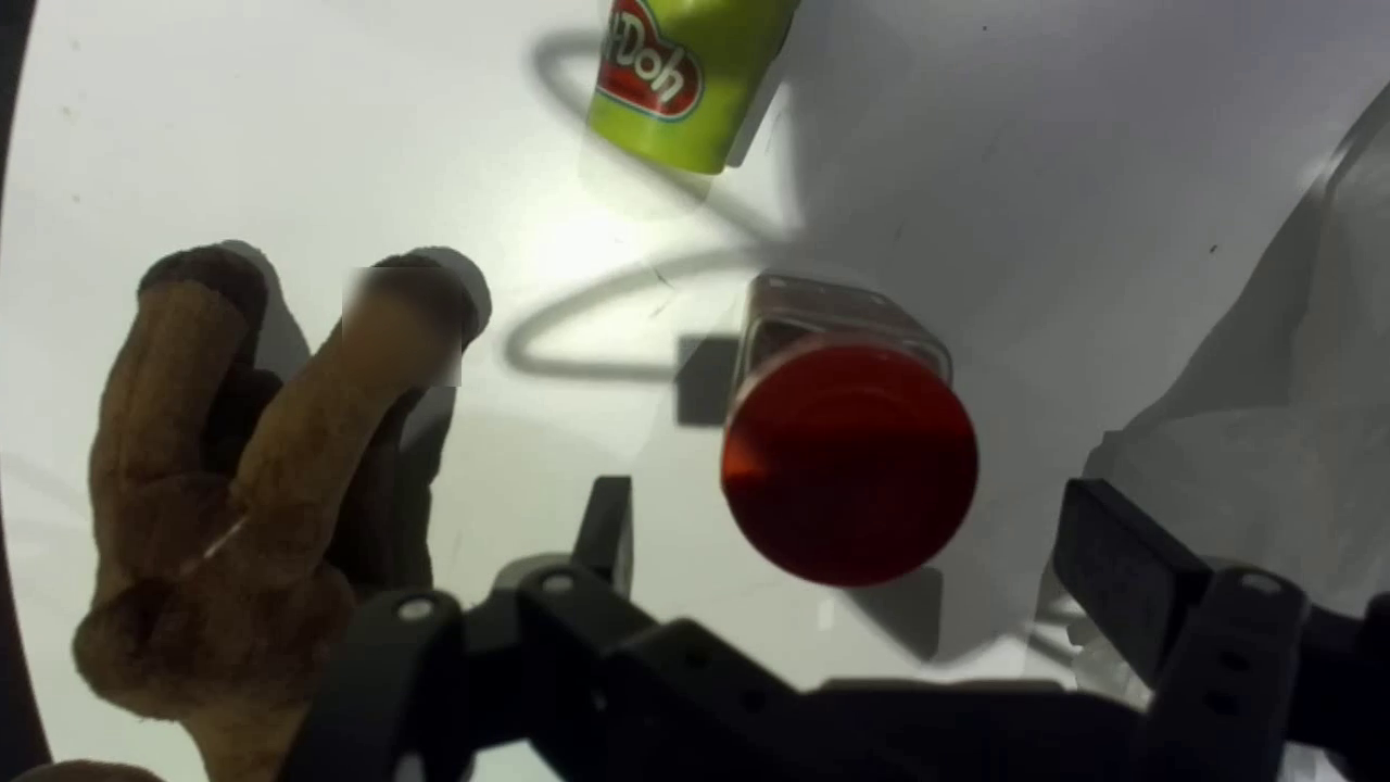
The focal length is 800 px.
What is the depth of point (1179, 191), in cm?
22.1
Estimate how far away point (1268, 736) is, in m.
0.080
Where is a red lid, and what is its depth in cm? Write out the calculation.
Pixel: (851, 459)
Edges: (722, 464), (976, 464)
Apparent span = 976 - 722 = 254 px
Actual span ≈ 4.2 cm
Distance = focal length × actual span / apparent span = 800 × 4.2 / 254 = 13.2 cm
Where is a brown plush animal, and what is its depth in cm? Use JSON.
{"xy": [243, 465], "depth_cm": 19.3}
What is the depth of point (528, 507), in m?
0.261
